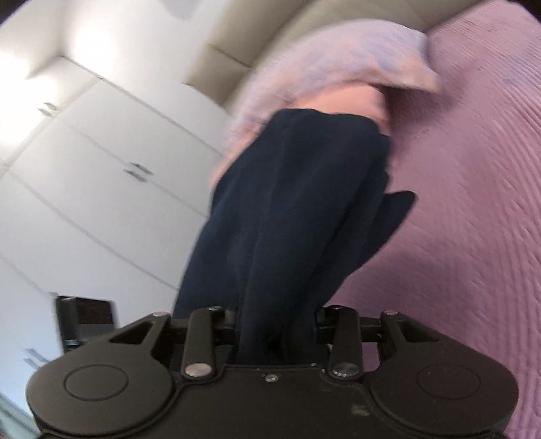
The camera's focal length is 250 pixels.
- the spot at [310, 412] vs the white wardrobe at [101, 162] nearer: The spot at [310, 412]
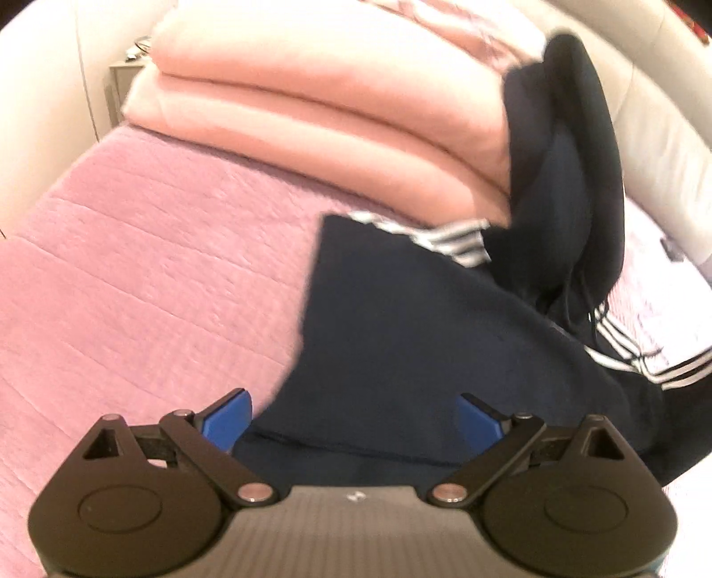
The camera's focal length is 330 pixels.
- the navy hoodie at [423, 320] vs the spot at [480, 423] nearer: The spot at [480, 423]
